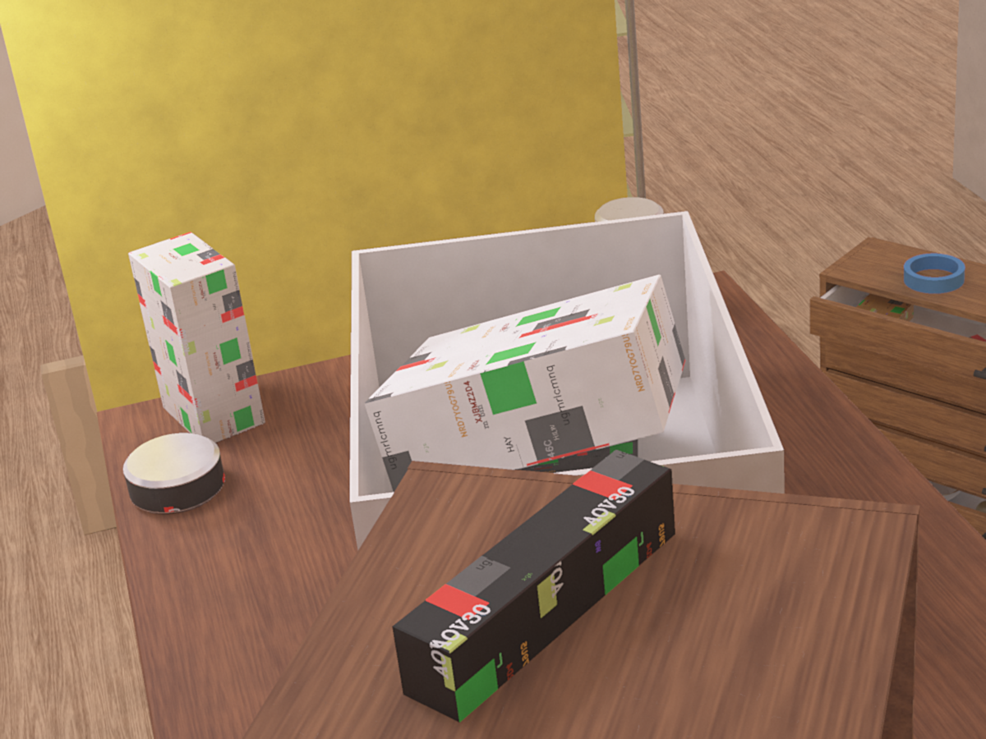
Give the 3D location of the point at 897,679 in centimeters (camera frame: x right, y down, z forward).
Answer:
(23.9, 18.3, 101.9)

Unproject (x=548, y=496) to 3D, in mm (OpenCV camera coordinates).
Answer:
(32, 74, 1009)

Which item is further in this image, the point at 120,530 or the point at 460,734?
the point at 120,530

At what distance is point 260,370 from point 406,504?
1088mm

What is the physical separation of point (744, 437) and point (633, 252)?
0.283m

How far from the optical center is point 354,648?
0.905 meters

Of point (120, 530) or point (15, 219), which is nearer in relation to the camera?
point (120, 530)

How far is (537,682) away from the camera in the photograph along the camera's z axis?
2.842 feet

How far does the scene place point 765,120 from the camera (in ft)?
14.822

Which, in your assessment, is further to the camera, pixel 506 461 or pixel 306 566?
pixel 306 566

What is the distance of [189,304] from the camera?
1.527 m

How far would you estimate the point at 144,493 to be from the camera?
1.492m

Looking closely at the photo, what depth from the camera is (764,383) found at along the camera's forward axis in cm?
159.3

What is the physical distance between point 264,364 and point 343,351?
97mm

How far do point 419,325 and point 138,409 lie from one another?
30.4cm

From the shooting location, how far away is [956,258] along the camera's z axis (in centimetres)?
279.3

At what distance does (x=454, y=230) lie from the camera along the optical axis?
2064 millimetres

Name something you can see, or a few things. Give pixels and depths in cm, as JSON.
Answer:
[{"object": "can", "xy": [174, 473], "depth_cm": 149.3}]
